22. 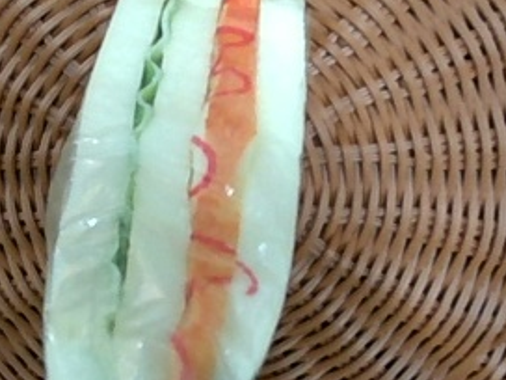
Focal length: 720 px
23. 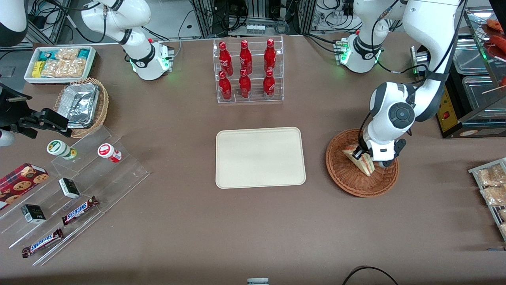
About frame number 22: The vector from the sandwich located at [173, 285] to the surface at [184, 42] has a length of 2.2 inches.
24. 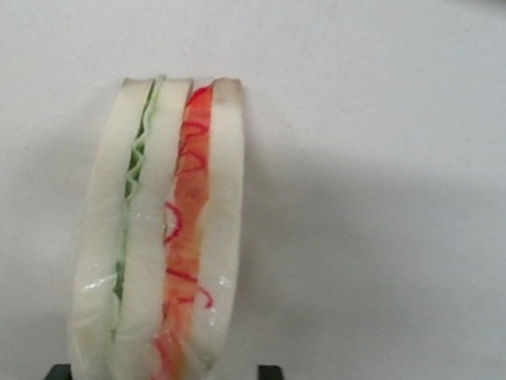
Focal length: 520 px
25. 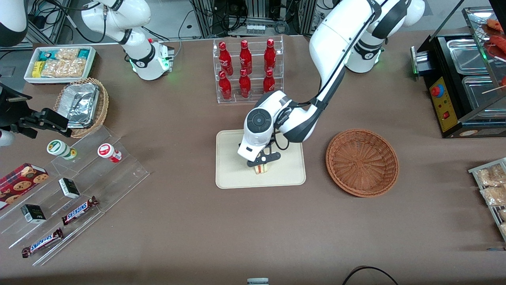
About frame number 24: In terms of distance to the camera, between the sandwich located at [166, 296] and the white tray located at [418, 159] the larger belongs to the white tray.
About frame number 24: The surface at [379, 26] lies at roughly 8.0 inches from the camera.
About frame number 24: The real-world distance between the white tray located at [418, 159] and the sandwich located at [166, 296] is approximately 4.9 inches.
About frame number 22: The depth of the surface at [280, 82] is 6.2 inches.
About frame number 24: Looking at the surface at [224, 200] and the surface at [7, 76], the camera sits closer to the surface at [224, 200].
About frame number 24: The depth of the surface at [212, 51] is 7.8 inches.
